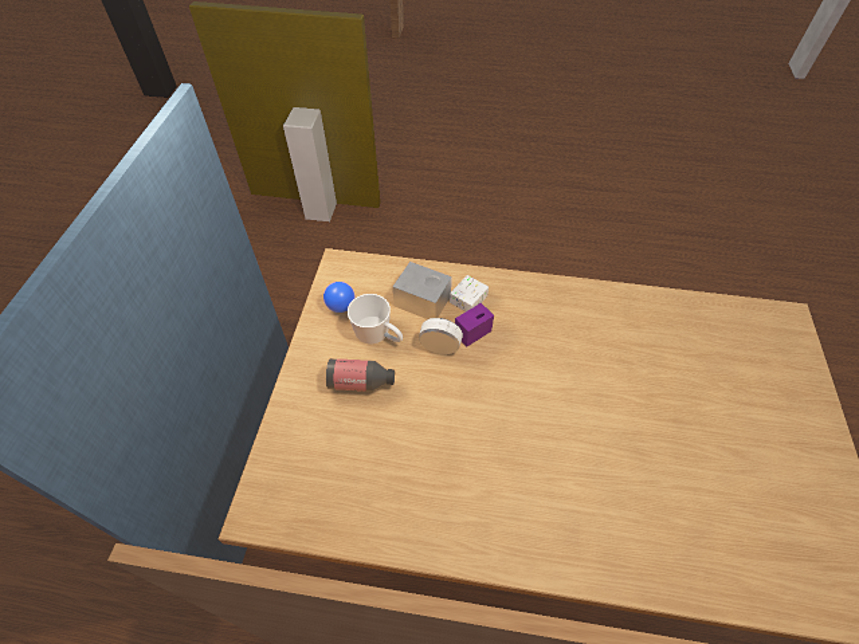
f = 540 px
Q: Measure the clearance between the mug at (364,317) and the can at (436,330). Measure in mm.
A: about 32 mm
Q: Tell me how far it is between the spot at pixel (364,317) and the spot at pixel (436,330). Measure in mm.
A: about 194 mm
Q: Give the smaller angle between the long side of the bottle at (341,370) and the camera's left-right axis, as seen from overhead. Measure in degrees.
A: about 3°
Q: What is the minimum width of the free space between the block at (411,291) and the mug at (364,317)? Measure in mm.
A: about 36 mm
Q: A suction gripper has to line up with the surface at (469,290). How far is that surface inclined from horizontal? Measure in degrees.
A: about 0°
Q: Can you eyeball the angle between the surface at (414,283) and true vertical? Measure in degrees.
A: about 90°
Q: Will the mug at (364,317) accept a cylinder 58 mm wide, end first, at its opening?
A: yes
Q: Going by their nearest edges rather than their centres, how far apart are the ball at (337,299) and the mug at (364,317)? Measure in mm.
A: about 21 mm
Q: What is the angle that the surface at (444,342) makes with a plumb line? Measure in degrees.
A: about 1°
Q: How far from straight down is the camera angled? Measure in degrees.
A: about 36°
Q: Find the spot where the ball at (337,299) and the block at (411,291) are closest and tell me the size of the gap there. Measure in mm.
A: about 83 mm
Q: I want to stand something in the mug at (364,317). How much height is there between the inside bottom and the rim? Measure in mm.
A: about 66 mm
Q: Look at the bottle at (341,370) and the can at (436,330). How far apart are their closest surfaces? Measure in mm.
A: about 82 mm
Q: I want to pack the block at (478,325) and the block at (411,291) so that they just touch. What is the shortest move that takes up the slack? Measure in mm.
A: about 50 mm
